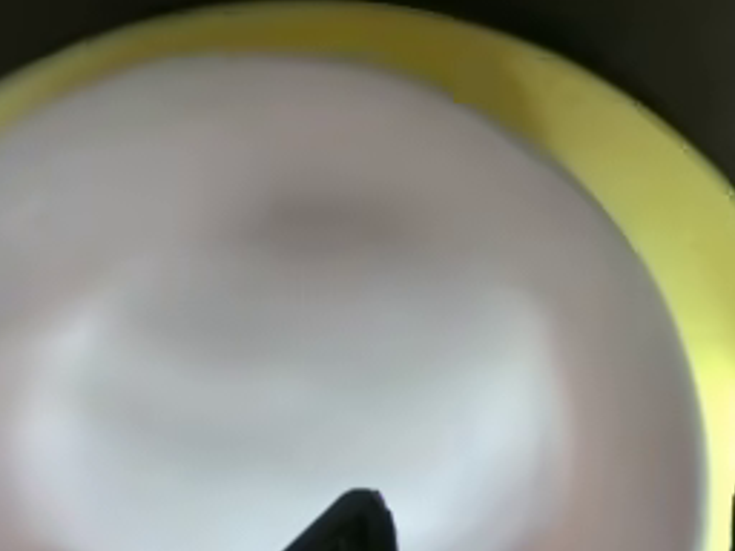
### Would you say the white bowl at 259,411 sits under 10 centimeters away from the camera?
No

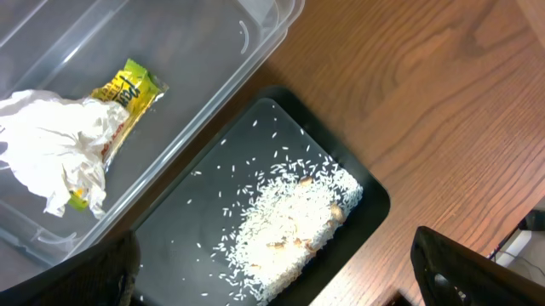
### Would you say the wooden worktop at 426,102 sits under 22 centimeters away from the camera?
No

